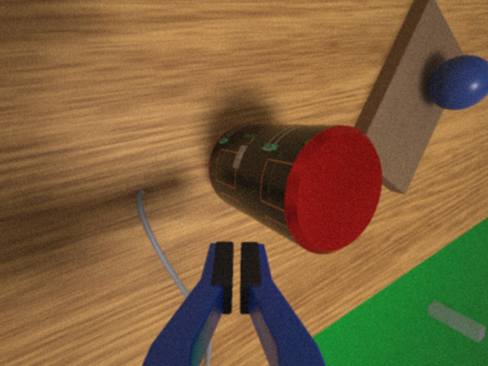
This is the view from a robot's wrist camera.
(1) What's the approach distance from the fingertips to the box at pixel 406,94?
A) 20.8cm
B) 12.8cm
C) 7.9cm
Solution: A
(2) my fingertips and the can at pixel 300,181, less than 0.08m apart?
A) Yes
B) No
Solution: A
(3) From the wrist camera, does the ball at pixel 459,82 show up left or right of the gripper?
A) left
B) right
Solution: B
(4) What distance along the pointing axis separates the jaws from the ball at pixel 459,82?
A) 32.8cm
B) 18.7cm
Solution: B
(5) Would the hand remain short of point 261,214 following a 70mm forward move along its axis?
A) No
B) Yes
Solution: A
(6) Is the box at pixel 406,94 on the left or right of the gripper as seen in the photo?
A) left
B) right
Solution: B
